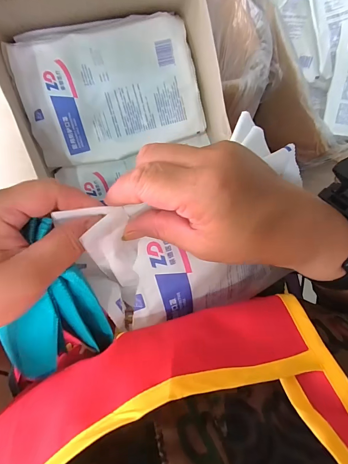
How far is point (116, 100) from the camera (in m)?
0.316
